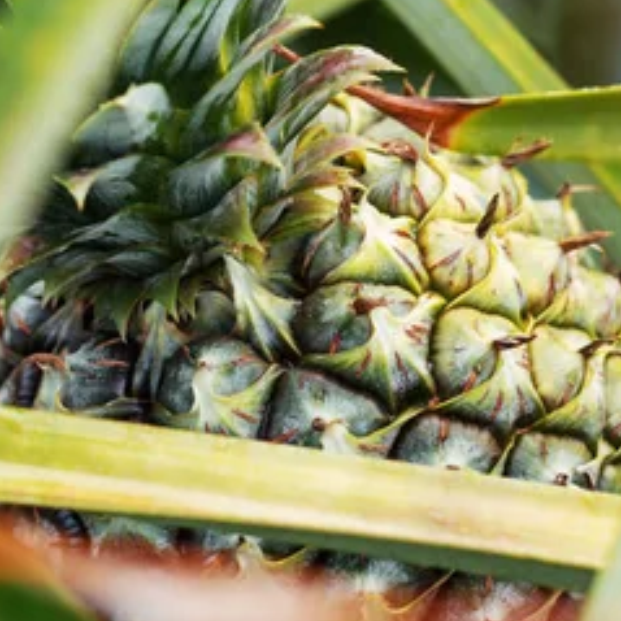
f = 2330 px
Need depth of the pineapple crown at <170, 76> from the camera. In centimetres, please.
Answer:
Close to 46.1 cm.
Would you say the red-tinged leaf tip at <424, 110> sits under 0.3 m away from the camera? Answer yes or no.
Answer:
No.
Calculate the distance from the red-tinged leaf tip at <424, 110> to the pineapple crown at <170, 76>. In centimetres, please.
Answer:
~5.1 cm
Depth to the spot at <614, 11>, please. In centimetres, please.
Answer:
Depth: 62.4 cm.
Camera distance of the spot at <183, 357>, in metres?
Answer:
Approximately 0.452 m.
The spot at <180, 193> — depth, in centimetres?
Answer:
Maybe 45.6 cm.
